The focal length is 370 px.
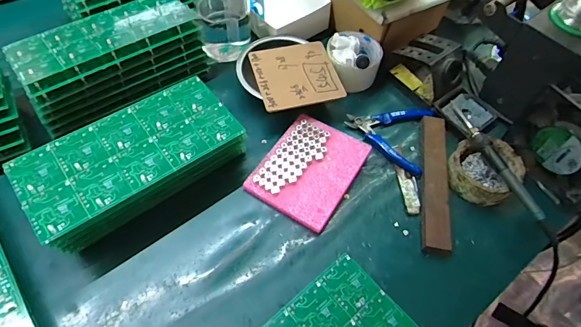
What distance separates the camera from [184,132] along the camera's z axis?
1.382ft

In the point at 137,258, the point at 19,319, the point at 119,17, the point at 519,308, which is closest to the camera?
the point at 19,319

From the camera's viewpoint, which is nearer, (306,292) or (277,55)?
(306,292)

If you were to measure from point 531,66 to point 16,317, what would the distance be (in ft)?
2.063

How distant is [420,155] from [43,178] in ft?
1.461

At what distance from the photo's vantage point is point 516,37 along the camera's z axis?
1.569ft

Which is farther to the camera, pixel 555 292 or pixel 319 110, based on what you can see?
pixel 555 292

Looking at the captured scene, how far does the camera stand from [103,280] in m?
0.404

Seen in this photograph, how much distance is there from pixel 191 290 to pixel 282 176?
0.166m

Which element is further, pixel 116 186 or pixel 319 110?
pixel 319 110

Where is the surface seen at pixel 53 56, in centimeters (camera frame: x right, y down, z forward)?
(-28.6, -12.9, 45.1)

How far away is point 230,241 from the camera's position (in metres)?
0.428

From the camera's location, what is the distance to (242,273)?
0.410 meters

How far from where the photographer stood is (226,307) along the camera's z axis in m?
0.390

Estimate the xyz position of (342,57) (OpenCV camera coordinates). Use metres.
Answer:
(0.079, -0.159, 0.563)

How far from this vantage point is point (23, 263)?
1.327ft

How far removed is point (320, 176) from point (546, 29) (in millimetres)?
319

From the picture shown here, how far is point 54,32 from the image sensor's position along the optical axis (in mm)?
494

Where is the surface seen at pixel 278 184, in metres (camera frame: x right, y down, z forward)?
(-0.014, 0.026, 0.456)

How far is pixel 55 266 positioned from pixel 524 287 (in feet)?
2.742

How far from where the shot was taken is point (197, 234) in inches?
17.24

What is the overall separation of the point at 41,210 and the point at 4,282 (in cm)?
7.8

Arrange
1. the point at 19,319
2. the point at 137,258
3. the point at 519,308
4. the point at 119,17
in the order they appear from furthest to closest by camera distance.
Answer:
the point at 519,308, the point at 119,17, the point at 137,258, the point at 19,319
